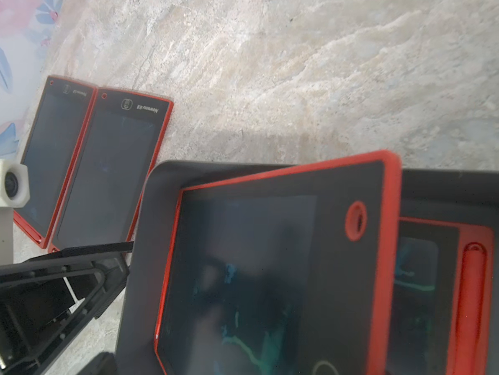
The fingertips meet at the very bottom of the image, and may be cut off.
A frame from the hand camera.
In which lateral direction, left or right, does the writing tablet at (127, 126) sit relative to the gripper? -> left
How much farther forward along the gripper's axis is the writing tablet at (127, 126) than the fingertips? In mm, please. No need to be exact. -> 293
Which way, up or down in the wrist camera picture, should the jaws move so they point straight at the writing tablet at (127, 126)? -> up
